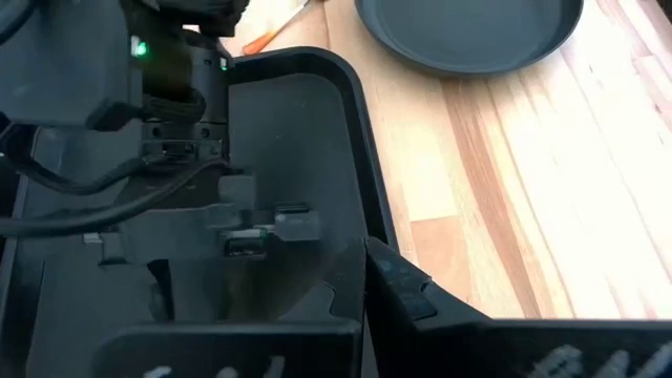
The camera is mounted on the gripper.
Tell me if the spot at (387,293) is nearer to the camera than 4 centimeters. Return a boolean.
false
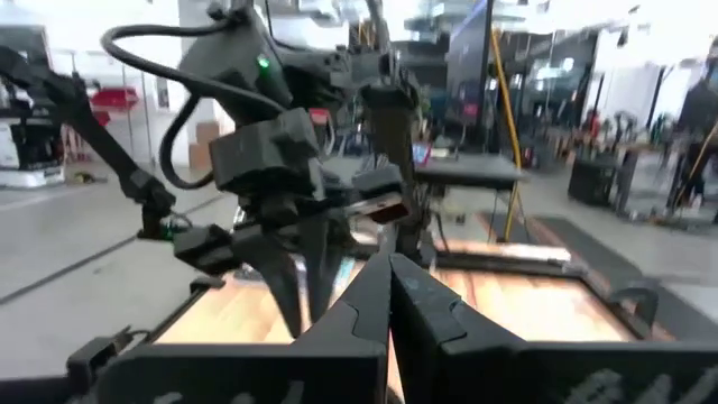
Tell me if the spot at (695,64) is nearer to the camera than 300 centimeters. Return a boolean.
false
